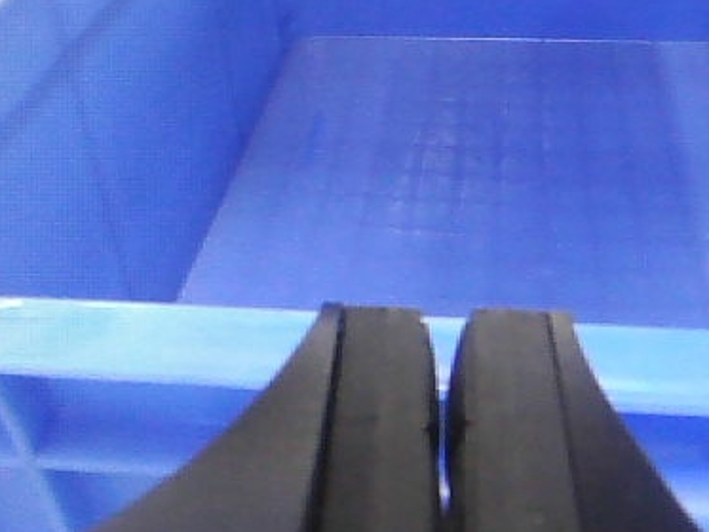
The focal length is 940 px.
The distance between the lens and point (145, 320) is 15.8 centimetres.
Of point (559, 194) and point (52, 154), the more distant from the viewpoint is point (559, 194).
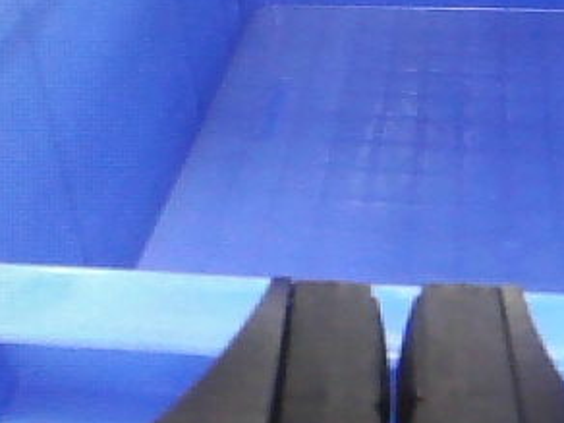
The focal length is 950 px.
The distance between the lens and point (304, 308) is 11.7 centimetres.
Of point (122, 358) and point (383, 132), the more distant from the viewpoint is point (383, 132).
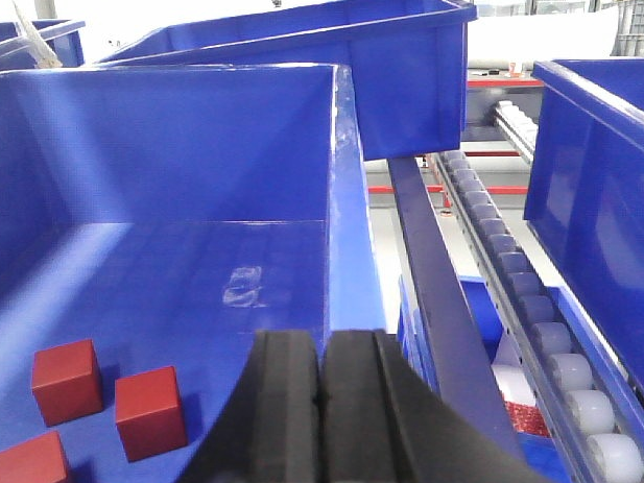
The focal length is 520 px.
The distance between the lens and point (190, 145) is 53.3 centimetres.
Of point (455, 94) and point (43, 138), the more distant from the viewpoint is point (455, 94).
